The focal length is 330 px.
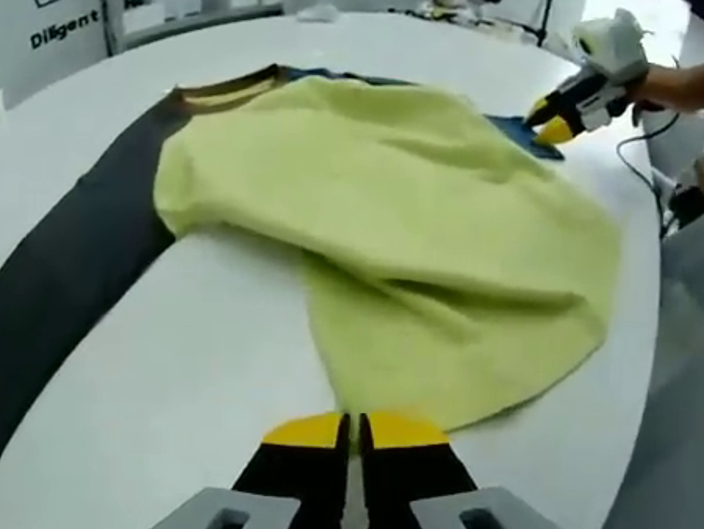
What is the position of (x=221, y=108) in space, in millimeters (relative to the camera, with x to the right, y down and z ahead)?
(-134, -159, 296)

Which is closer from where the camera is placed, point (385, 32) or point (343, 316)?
point (343, 316)

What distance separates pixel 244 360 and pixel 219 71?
17.84 inches

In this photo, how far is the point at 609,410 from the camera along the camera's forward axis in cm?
12.5

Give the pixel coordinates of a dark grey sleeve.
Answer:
(38, 310)

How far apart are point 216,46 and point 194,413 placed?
2.340 feet

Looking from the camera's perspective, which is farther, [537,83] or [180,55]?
[537,83]

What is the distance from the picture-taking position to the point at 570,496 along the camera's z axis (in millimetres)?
98

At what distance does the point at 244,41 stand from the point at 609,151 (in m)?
0.73

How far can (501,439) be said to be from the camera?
0.392 feet

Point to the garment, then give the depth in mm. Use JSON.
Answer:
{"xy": [398, 199], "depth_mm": 212}

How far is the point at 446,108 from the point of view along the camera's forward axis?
0.867 ft

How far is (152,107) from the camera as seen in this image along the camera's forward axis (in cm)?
26.4

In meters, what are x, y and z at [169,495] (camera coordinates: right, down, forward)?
(-0.072, 0.091, 0.092)

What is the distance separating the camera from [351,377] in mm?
131

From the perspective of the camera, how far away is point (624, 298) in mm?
177

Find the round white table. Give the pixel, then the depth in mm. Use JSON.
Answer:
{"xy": [210, 357], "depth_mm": 136}

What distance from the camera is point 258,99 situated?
305 millimetres

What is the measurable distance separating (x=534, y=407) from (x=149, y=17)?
227.5cm

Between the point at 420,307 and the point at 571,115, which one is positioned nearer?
the point at 420,307
